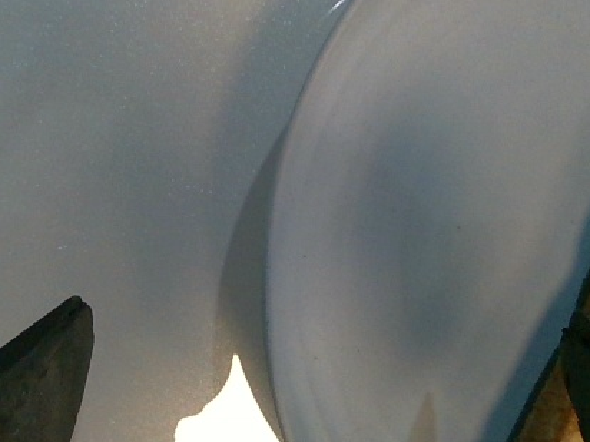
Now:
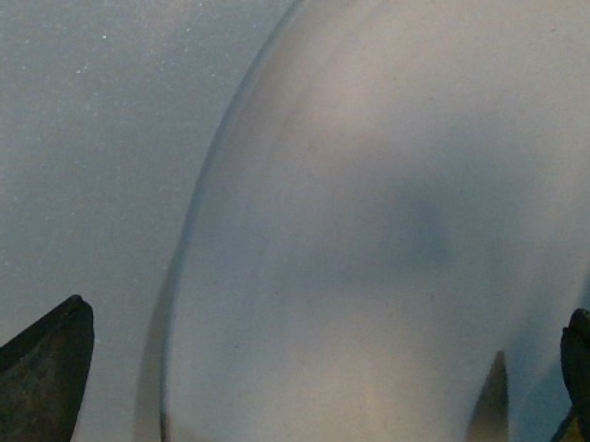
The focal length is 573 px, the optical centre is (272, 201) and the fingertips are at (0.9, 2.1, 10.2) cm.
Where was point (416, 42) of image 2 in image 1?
[445, 23]
